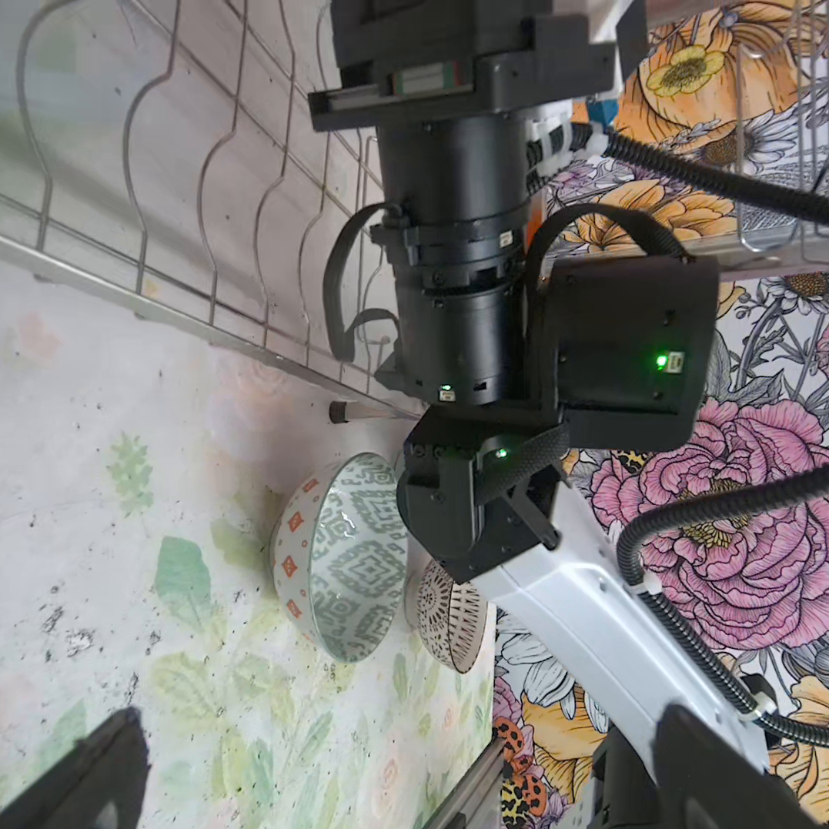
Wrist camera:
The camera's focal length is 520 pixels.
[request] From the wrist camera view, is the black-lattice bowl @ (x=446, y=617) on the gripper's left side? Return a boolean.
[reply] False
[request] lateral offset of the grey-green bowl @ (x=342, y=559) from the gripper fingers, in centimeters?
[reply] Left: 4.0 centimeters
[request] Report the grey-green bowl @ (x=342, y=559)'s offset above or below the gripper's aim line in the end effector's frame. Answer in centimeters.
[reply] Down: 14.5 centimeters
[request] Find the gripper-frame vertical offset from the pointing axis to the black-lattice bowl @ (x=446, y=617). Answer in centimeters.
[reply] Down: 23.9 centimeters
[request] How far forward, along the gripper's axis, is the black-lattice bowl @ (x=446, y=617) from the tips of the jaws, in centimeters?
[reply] 27.8 centimeters
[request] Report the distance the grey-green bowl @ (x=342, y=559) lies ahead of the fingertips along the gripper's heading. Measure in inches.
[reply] 9.2 inches
